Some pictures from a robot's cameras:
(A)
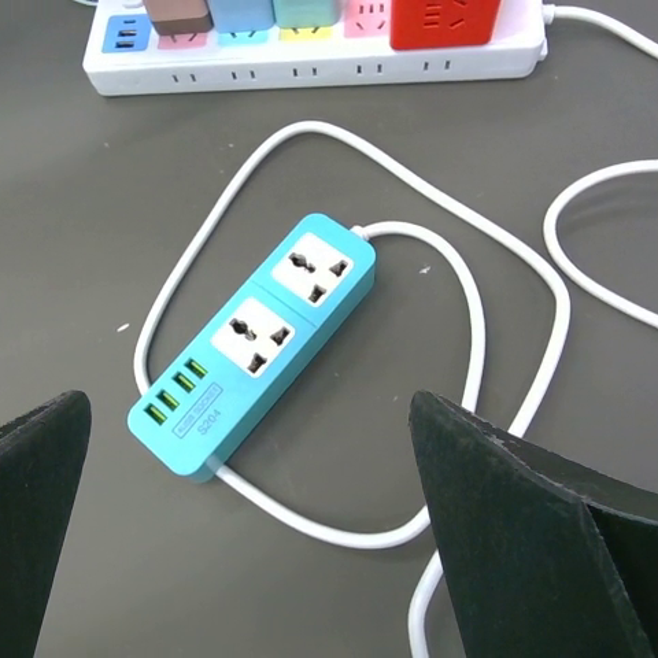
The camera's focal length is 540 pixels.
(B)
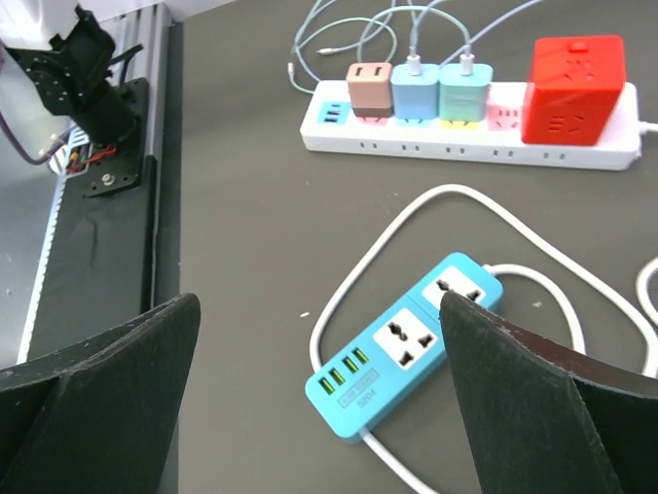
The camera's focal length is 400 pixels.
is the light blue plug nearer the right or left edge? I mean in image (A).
left

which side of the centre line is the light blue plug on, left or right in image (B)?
right

